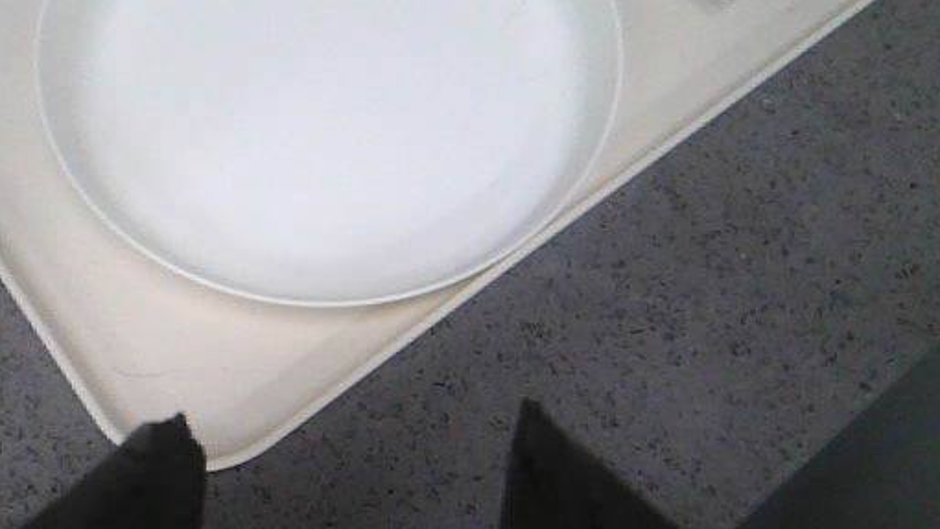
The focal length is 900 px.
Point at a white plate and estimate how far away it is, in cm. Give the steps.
Location: (325, 91)
Opposite edges: (41, 93), (616, 93)
Span in pixels = 616 - 41 = 575 px
True span ≈ 18.3 cm
Distance = focal length × true span / span in pixels = 900 × 18.3 / 575 = 28.6 cm
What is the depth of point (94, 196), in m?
0.276
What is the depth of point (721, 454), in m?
0.263
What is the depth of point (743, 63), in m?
0.311
